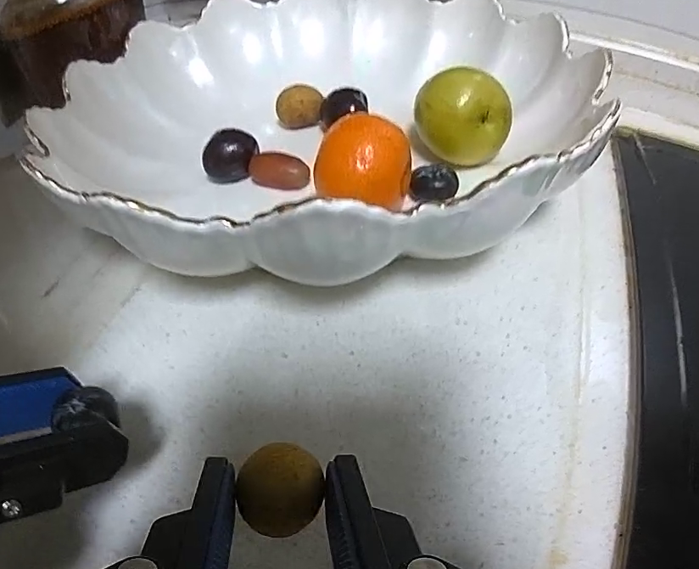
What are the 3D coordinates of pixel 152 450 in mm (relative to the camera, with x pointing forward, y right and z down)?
(162, -66, 56)

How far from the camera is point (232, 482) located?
11.0 cm

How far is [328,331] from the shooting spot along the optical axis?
7.69 inches

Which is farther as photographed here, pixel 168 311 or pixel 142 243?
pixel 168 311

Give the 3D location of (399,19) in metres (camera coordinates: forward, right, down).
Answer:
(0.326, 0.039, -0.181)

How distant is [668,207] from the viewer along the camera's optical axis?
0.24 meters

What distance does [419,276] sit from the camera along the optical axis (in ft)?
0.70

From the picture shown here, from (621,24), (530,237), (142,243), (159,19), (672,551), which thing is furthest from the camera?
(159,19)

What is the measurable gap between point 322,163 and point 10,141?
0.27 metres

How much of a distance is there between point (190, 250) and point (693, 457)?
0.18 meters

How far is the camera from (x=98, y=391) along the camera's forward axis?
5.32 inches

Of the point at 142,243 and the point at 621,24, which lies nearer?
the point at 142,243

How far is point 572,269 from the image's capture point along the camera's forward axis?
0.695ft

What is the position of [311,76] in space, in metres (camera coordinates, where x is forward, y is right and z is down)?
(0.333, -0.022, -0.140)

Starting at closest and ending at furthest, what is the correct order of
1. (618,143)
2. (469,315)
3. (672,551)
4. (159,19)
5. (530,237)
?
1. (672,551)
2. (469,315)
3. (530,237)
4. (618,143)
5. (159,19)

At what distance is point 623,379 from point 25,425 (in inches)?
7.87

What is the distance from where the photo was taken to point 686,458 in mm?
143

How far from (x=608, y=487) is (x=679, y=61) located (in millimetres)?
303

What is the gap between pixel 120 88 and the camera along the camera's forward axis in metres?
0.28

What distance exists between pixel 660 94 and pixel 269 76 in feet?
0.90

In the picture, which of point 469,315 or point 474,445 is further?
point 469,315

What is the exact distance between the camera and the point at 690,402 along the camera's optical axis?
6.20 inches

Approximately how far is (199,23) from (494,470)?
321mm
